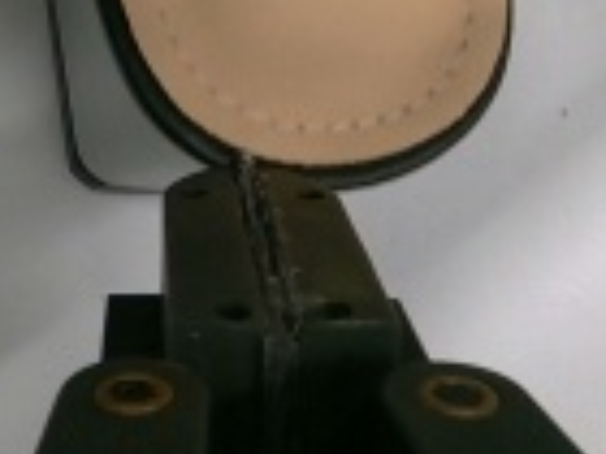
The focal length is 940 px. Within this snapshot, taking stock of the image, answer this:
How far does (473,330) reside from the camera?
0.560 feet

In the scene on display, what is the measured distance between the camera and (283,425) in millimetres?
80

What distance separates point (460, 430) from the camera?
72 mm

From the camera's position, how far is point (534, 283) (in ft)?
0.58

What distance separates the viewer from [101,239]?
150 mm

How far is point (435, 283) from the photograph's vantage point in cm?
16.9

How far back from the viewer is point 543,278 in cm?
17.6

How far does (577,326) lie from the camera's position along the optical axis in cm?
17.8
